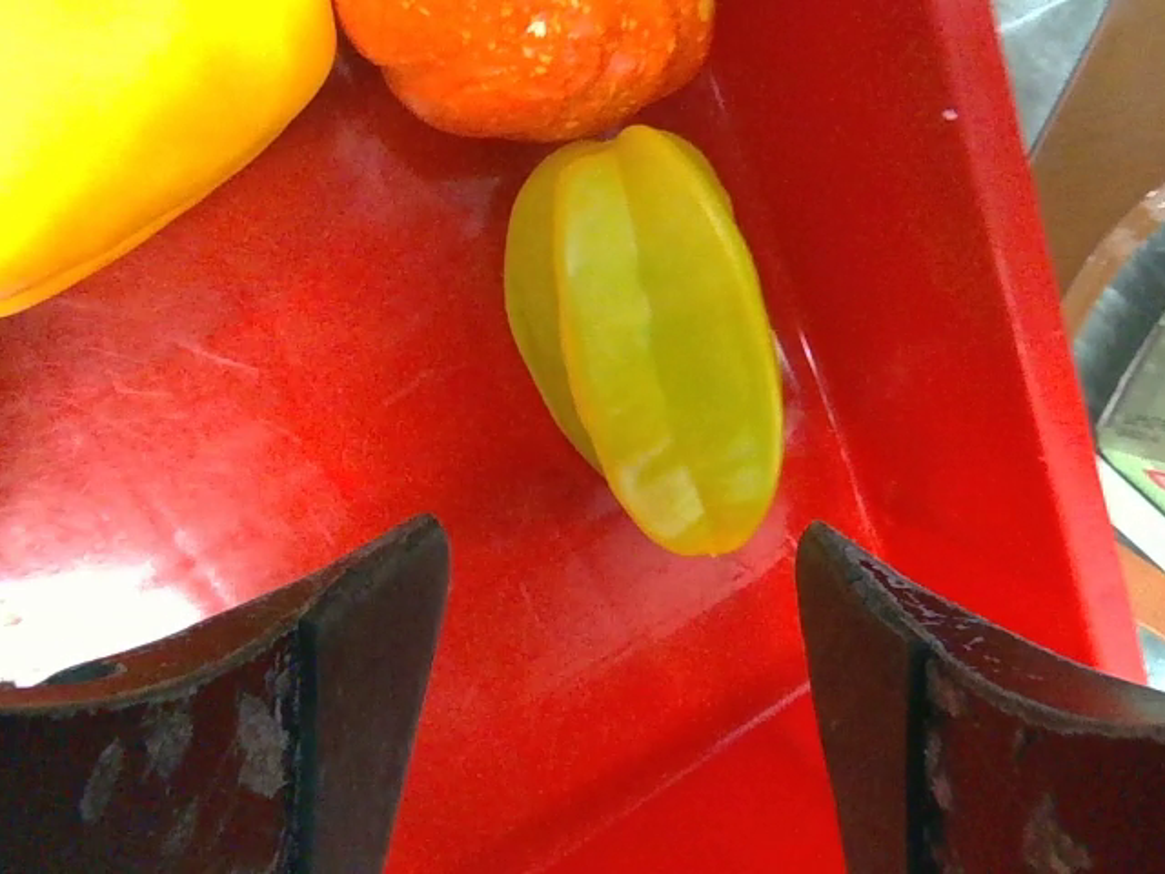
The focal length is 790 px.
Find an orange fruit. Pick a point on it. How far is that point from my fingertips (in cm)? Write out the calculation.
Where the fingertips would meet: pixel (617, 534), depth ≈ 14.9 cm
Orange fruit: pixel (526, 55), depth ≈ 12.6 cm
Forward = object depth − fingertip depth = 12.6 − 14.9 = -2.3 cm
Right of the fingertips ≈ -1.4 cm
Down from the fingertips ≈ -8.0 cm
Straight-line distance = √(forward² + right² + down²) = √((-2.3)² + (-1.4)² + (-8.0)²) = 8.4 cm
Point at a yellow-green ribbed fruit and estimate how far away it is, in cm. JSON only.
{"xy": [654, 328], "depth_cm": 14.7}
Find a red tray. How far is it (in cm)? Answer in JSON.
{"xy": [900, 328], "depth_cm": 18.4}
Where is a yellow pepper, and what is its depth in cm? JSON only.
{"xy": [81, 128], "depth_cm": 10.3}
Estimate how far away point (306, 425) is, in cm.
17.6
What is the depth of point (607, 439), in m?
0.156
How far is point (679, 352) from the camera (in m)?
0.149
